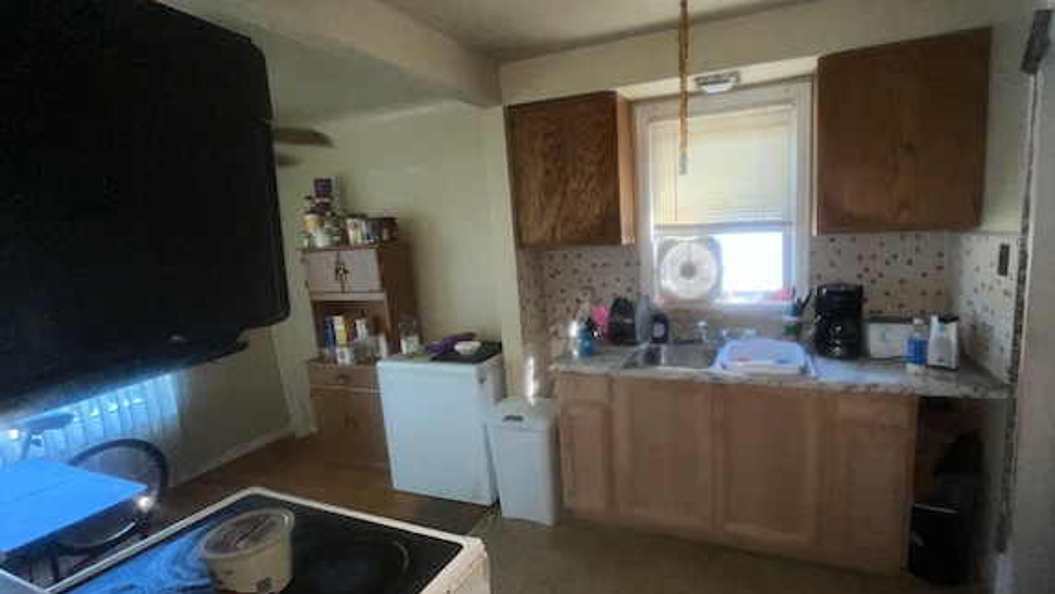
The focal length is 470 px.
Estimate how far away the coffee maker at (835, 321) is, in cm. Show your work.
Opposite edges: (839, 282), (837, 358)
Real size ~ 33.4 cm
Size in the image = sqrt((839 - 837)**2 + (358 - 282)**2) = 76 px
Depth = focal length * real size / size in the image = 470 * 33.4 / 76 = 206.6 cm
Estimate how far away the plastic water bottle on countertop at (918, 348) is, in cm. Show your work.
Opposite edges: (918, 317), (916, 373)
Real size ~ 21.5 cm
Size in the image = sqrt((918 - 916)**2 + (373 - 317)**2) = 56 px
Depth = focal length * real size / size in the image = 470 * 21.5 / 56 = 180.4 cm
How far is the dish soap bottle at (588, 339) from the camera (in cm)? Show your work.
Opposite edges: (587, 317), (587, 357)
Real size ~ 19.9 cm
Size in the image = 357 - 317 = 40 px
Depth = focal length * real size / size in the image = 470 * 19.9 / 40 = 233.8 cm
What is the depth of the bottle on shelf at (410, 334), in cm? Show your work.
Opposite edges: (407, 313), (410, 356)
Real size ~ 26.8 cm
Size in the image = sqrt((410 - 407)**2 + (356 - 313)**2) = 43 px
Depth = focal length * real size / size in the image = 470 * 26.8 / 43 = 292.9 cm
